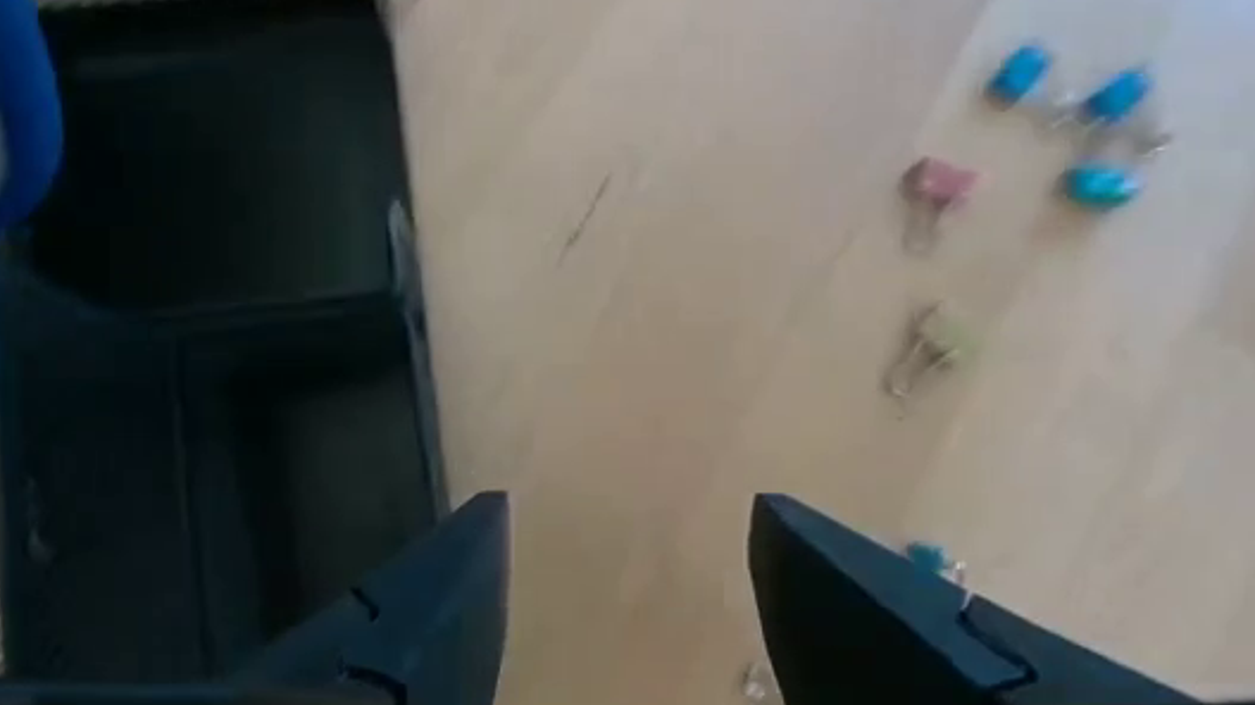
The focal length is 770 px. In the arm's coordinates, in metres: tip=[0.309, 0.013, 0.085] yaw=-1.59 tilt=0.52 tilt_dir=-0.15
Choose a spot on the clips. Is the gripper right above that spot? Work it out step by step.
Clips: at (1120, 96)
Where the gripper would land: (554, 529)
Error right in the image ~ 0.169 m
Error up in the image ~ 0.125 m
Image right, in the arm's axes = (cos(yaw), sin(yaw)) = (cos(-1.59), sin(-1.59)) = (-0.019, -1.000)
Image up, in the arm's axes = (-sin(yaw), cos(yaw)) = (1.000, -0.019)
Move = error right * image right + error up * image up = 0.169 * (-0.019, -1.000) + 0.125 * (1.000, -0.019) = (0.122, -0.171) m
New position = tip + move = (0.309, 0.013) + (0.122, -0.171) = (0.431, -0.158) m
Distance to move = sqrt(0.122**2 + (-0.171)**2) = 0.210 m
Lined up (within 0.02 m)? 0.210 >= 0.02, so no
